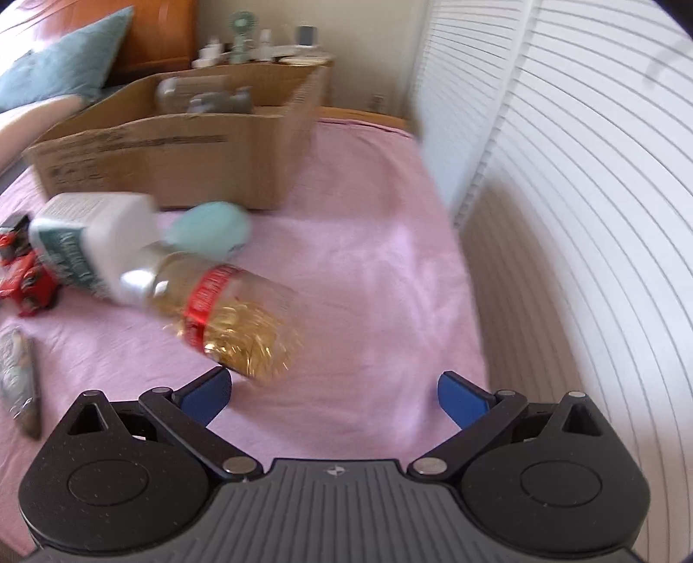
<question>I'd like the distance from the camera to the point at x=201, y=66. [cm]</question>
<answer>81.4</answer>
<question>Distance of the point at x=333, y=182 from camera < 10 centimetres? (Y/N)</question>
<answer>N.</answer>
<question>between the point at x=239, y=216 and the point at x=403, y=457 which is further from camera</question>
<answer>point at x=239, y=216</answer>
